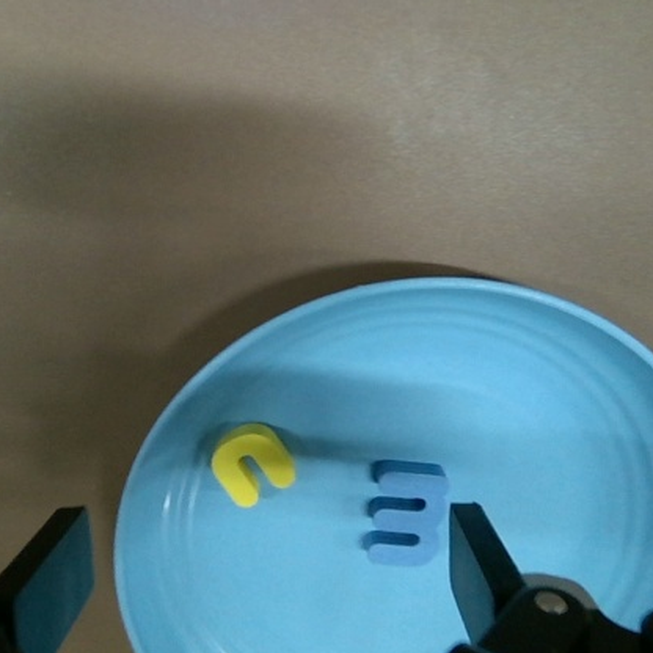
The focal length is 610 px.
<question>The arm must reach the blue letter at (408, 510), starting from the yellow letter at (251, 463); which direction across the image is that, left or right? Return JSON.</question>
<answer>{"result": "right"}</answer>
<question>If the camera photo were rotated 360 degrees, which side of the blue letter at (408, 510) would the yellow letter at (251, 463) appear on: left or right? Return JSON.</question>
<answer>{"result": "left"}</answer>
